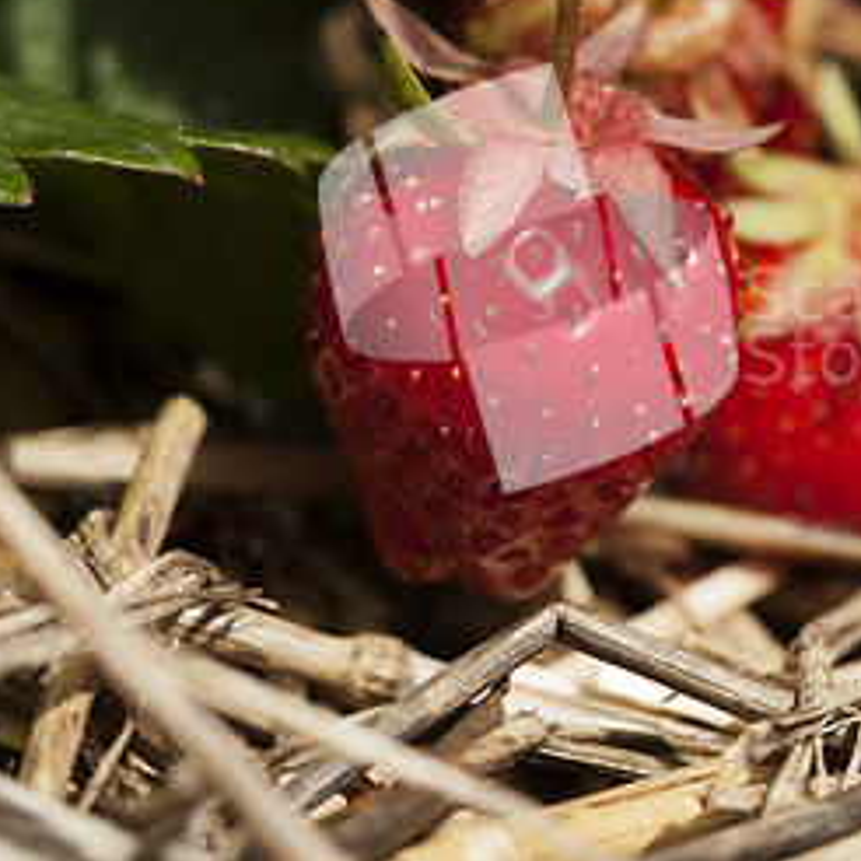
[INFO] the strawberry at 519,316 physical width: 3cm
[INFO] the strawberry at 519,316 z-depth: 19cm
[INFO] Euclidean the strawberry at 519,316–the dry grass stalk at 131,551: 3cm
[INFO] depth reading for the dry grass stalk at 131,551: 19cm
